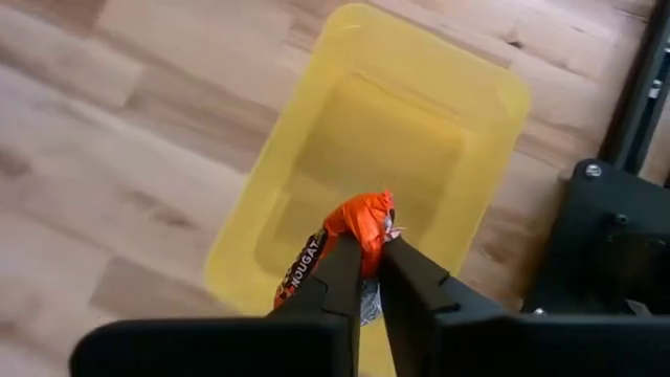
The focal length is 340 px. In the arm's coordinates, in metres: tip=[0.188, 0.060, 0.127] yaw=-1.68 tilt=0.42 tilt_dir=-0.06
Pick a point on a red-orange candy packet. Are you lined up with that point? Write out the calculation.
Red-orange candy packet: pixel (356, 224)
Where the gripper would land: (360, 225)
Offset right in the picture: about -0.007 m
Offset up in the picture: about 0.007 m
Picture right, in the arm's axes = (cos(yaw), sin(yaw)) = (cos(-1.68), sin(-1.68)) = (-0.109, -0.994)
Picture up, in the arm's axes = (-sin(yaw), cos(yaw)) = (0.994, -0.109)
Move = offset right * picture right + offset up * picture up = -0.007 * (-0.109, -0.994) + 0.007 * (0.994, -0.109) = (0.008, 0.006) m
Goal = tip + move = (0.188, 0.060) + (0.008, 0.006) = (0.196, 0.066) m
Length of the move = sqrt(0.008^2 + 0.006^2) = 0.010 m
Lined up (within 0.02 m)? 0.010 < 0.02, so yes
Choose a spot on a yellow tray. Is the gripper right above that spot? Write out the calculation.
Yellow tray: pixel (315, 157)
Where the gripper would land: (360, 225)
Offset right in the picture: about -0.034 m
Offset up in the picture: about 0.051 m
Picture right, in the arm's axes = (cos(yaw), sin(yaw)) = (cos(-1.68), sin(-1.68)) = (-0.109, -0.994)
Picture up, in the arm's axes = (-sin(yaw), cos(yaw)) = (0.994, -0.109)
Move = offset right * picture right + offset up * picture up = -0.034 * (-0.109, -0.994) + 0.051 * (0.994, -0.109) = (0.054, 0.028) m
Goal = tip + move = (0.188, 0.060) + (0.054, 0.028) = (0.242, 0.088) m
Length of the move = sqrt(0.054^2 + 0.028^2) = 0.061 m
Lined up (within 0.02 m)? 0.061 >= 0.02, so no
